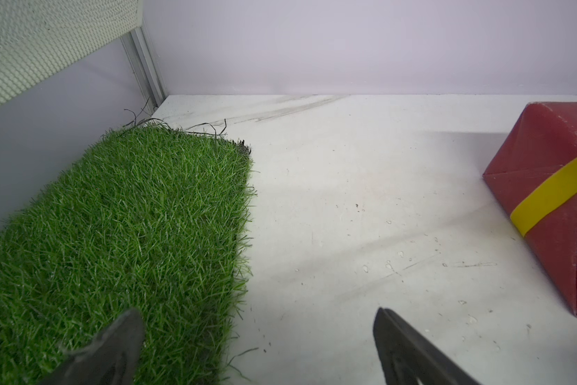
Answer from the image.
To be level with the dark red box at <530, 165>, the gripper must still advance 11.0 centimeters.
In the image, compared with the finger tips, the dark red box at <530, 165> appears higher.
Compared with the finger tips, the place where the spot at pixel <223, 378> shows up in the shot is lower.
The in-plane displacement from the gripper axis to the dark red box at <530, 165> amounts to 21.1 centimeters to the right and 2.1 centimeters up.
